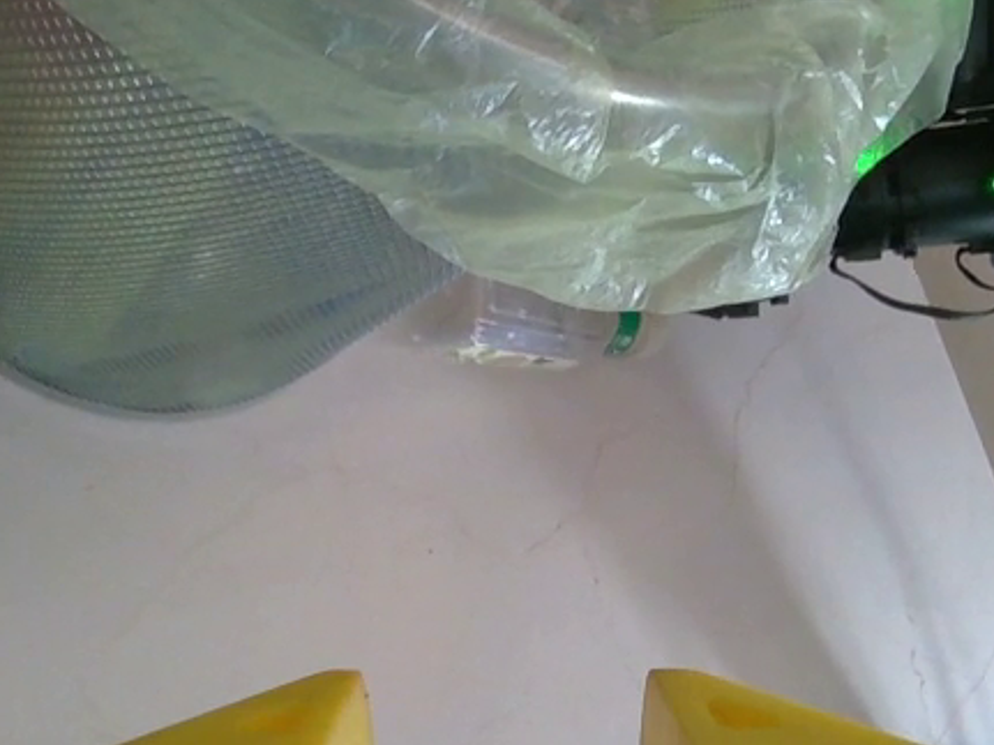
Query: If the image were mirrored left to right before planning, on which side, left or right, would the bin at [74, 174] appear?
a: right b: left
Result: a: right
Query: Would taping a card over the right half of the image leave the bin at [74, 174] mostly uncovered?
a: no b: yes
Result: b: yes
